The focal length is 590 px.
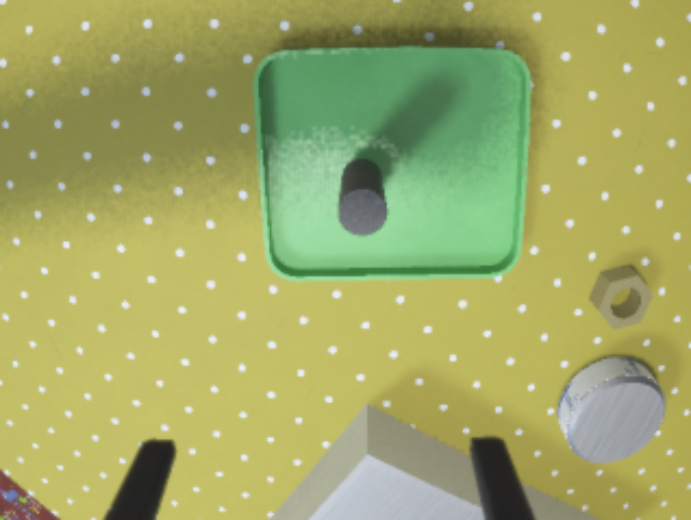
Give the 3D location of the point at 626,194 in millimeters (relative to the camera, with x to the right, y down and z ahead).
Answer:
(196, -46, 380)

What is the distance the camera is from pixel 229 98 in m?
0.36

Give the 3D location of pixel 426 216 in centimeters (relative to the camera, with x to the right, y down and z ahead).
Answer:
(5.4, -2.9, 38.7)

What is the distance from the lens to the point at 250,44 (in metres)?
0.35

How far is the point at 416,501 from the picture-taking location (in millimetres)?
480

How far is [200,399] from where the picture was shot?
0.45 metres

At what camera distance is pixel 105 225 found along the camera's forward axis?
39.7 cm

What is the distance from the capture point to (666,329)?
0.42 m

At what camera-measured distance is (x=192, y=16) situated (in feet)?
1.13

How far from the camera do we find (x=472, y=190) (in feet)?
1.25
